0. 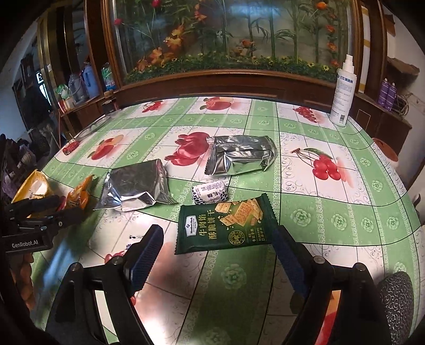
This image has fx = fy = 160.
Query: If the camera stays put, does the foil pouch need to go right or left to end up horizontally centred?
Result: right
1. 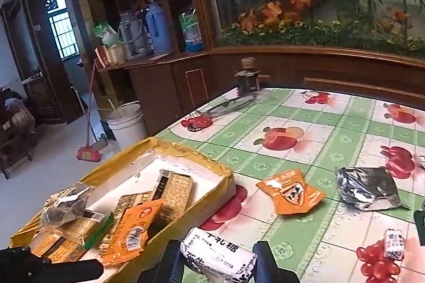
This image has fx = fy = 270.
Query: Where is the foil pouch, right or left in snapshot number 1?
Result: right
